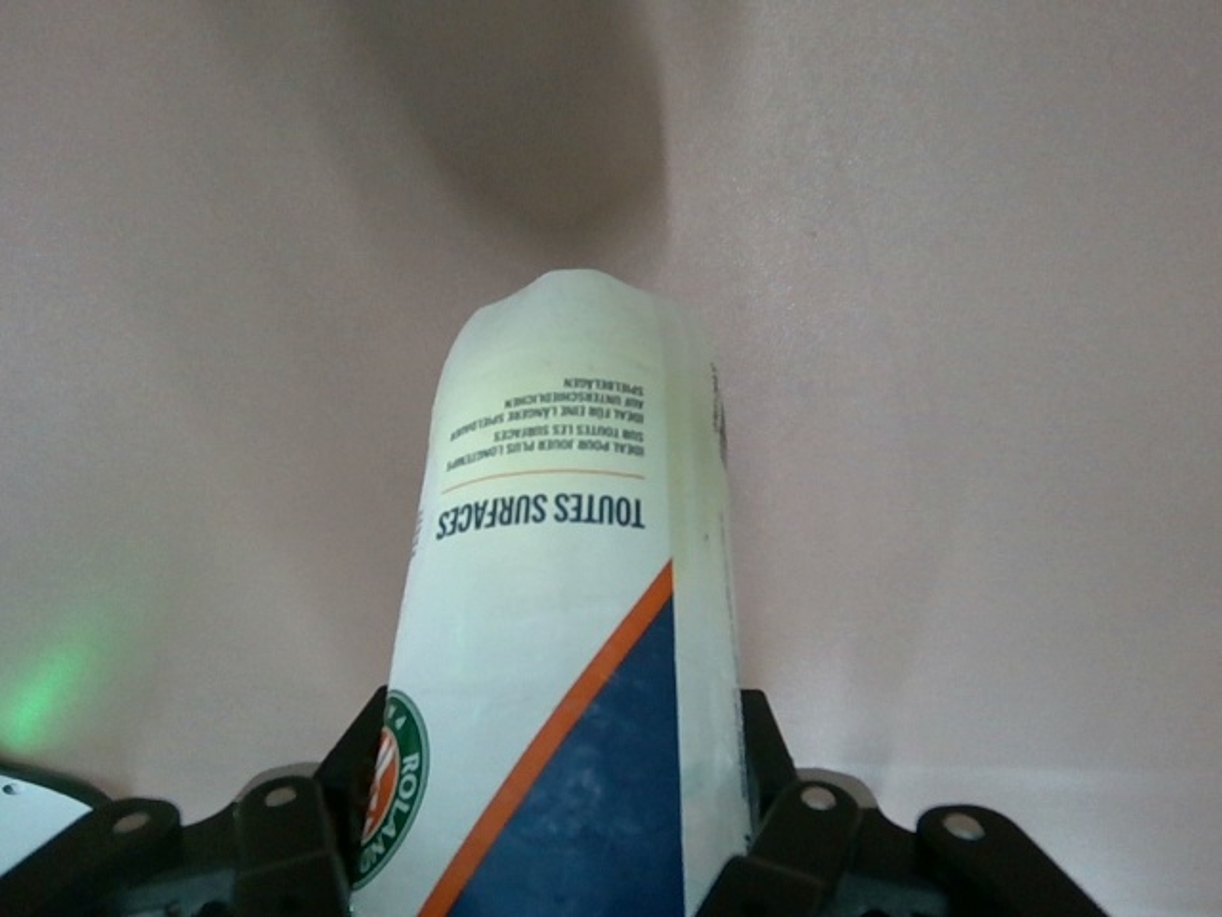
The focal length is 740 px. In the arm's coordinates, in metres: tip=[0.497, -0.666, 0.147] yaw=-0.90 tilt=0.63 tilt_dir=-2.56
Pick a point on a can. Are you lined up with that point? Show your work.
Can: at (562, 631)
Where the gripper would land if lowered vertically: (612, 364)
Error right in the picture ≈ 0.002 m
Error up in the picture ≈ 0.056 m (measured in the arm's xy plane; from this camera angle, the point appears below the landing spot)
Picture right, in the arm's axes = (cos(yaw), sin(yaw)) = (cos(-0.90), sin(-0.90)) = (0.622, -0.783)
Picture up, in the arm's axes = (-sin(yaw), cos(yaw)) = (0.783, 0.622)
Move = error right · picture right + error up · picture up = 0.002 · (0.622, -0.783) + 0.056 · (0.783, 0.622) = (0.045, 0.033) m
Goal = tip + move = (0.497, -0.666) + (0.045, 0.033) = (0.542, -0.633) m
Distance to move = √(0.045² + 0.033²) = 0.056 m
Lined up (within 0.02 m)? 0.056 ≥ 0.02, so no
